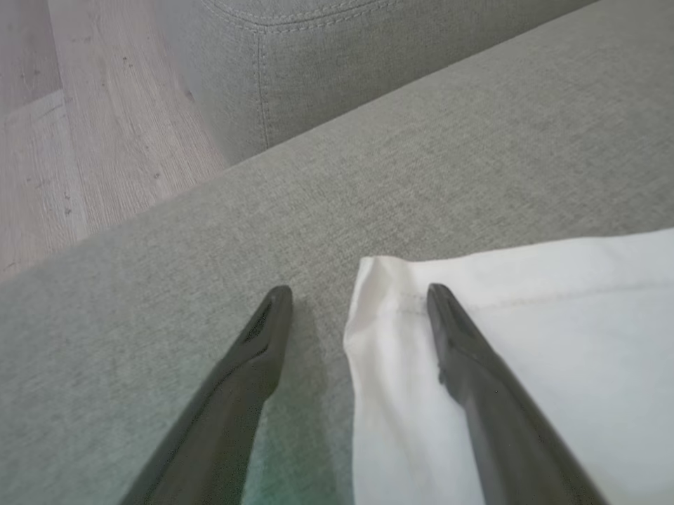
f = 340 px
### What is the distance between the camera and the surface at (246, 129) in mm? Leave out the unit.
294

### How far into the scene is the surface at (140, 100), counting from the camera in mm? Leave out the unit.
706

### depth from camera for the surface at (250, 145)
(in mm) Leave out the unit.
304

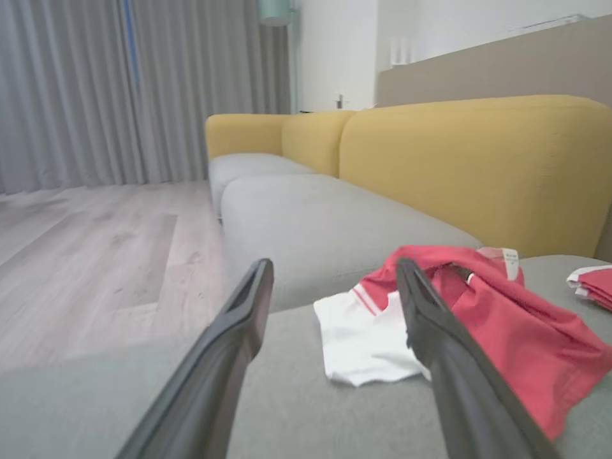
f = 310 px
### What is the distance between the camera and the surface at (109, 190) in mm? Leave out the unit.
3016

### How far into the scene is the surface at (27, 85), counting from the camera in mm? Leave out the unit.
2858

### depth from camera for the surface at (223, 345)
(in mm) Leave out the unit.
71

